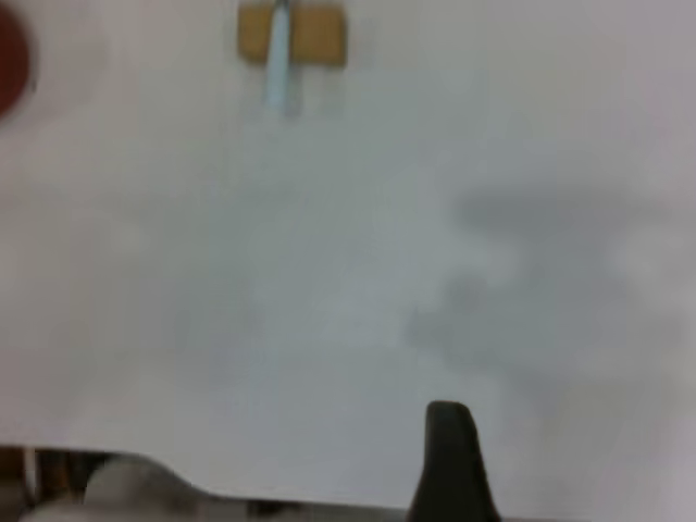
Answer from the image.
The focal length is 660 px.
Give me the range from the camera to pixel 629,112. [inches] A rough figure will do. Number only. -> 16
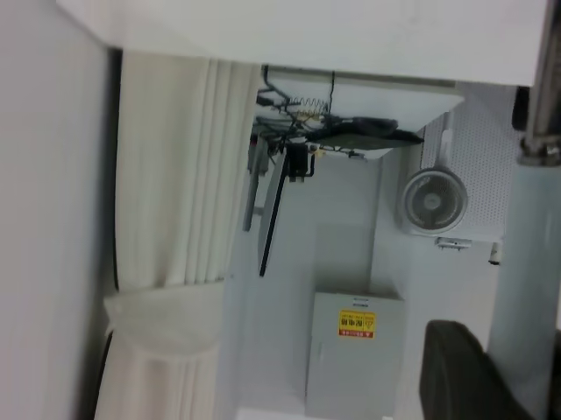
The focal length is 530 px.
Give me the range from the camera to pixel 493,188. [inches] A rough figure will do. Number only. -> 95
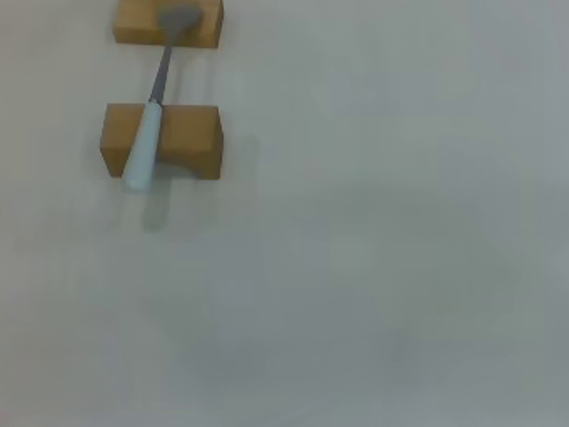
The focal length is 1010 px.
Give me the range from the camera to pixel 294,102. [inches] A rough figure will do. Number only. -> 23
